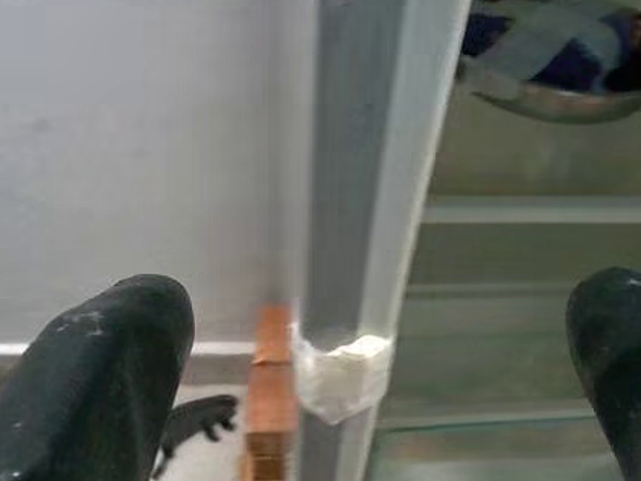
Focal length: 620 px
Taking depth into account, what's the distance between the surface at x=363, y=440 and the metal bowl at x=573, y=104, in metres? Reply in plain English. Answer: A straight line from the surface at x=363, y=440 to the metal bowl at x=573, y=104 would be 0.211 metres long.
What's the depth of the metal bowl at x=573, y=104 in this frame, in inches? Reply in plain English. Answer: The metal bowl at x=573, y=104 appears at a camera distance of 12.9 inches.
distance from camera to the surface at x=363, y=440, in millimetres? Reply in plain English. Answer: The surface at x=363, y=440 has a depth from the camera of 252 millimetres.
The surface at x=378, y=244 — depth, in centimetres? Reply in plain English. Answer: From the lens, the surface at x=378, y=244 is about 17.4 centimetres away.
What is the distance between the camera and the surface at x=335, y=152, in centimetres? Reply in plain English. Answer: Looking through the camera, the surface at x=335, y=152 is about 15.6 centimetres away.
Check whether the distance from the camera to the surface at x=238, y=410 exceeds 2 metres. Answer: no
